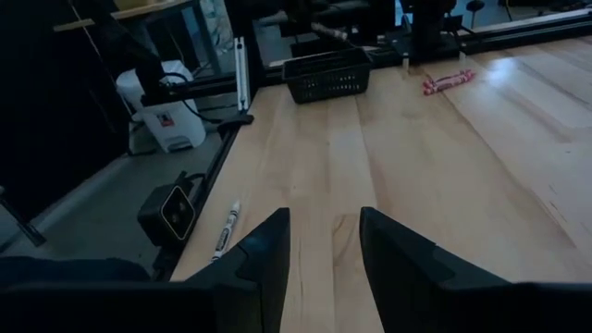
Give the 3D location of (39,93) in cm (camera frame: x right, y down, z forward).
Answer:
(-162.1, -46.7, 186.0)

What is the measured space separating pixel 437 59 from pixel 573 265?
18.75 inches

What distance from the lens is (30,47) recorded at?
181.7 cm

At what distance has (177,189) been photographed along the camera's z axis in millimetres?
297

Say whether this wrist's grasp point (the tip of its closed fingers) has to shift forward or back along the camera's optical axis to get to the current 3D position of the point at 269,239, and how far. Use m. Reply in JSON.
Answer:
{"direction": "back", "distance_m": 0.031}

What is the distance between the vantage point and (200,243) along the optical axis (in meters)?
0.300

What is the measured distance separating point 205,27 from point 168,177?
2027 mm

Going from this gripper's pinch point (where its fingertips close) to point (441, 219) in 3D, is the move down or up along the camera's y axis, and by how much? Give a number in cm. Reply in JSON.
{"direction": "down", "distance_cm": 2.7}

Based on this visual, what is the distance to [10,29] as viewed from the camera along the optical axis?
68.04 inches

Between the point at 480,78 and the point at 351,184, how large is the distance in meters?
0.335

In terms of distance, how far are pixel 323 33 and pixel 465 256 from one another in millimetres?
491

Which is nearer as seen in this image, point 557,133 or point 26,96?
point 557,133

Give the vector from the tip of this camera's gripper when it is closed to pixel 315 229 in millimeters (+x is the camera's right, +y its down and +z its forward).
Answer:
(6, 40, 178)

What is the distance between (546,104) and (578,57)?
188mm

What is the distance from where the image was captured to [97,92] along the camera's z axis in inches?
87.72

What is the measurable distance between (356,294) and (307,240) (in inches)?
2.72

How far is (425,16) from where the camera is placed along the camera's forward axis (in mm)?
565

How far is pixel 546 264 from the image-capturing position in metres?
0.218

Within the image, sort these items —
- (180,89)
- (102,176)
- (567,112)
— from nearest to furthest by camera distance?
(567,112) < (180,89) < (102,176)

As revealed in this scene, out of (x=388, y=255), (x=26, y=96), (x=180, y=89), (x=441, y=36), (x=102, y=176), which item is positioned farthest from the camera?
(x=102, y=176)

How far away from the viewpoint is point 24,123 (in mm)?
1786

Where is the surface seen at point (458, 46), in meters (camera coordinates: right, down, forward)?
(0.306, -0.233, 0.570)

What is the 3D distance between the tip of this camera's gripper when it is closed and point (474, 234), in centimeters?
19.9

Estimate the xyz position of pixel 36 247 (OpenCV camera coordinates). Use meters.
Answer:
(-1.461, 0.440, 1.658)

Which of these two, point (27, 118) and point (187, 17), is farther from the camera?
point (187, 17)

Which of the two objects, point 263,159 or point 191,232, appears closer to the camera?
point 191,232

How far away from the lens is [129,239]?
5.097 feet
